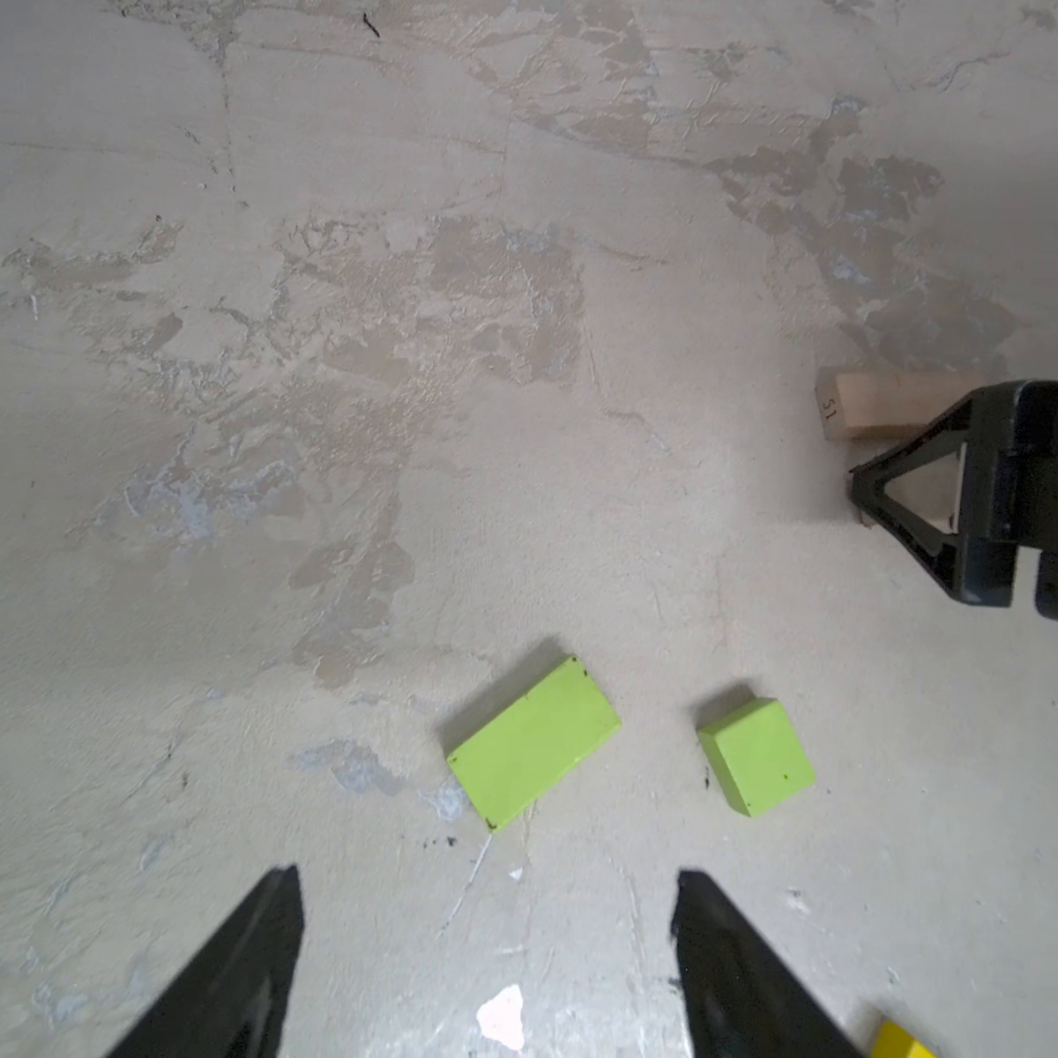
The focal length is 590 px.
What's the distance to the lime-green block at x=560, y=721 from the camera position in cm? Number only.

21.8

Can I get the width of the lime-green block at x=560, y=721 in cm? Number only.

3.0

